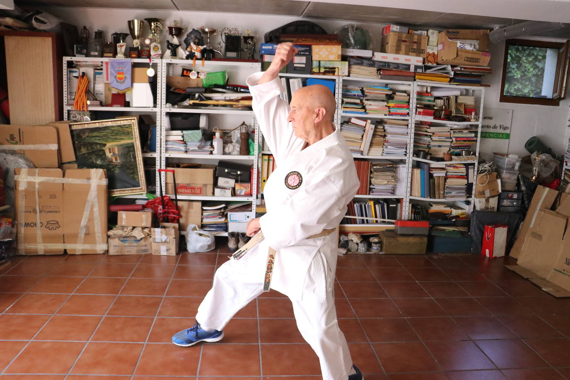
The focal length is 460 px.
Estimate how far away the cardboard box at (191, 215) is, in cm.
477.3
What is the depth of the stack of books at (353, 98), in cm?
484.4
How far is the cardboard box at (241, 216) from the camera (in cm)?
482.0
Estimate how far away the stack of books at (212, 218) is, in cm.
483.2
